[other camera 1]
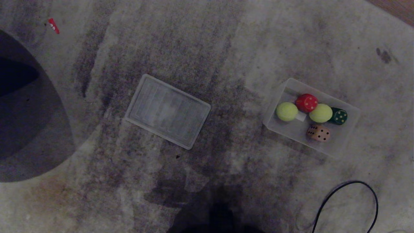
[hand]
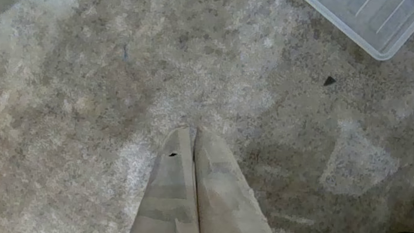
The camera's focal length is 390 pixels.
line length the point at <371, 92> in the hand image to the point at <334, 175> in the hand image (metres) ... 0.113
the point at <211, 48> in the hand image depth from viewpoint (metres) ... 0.482
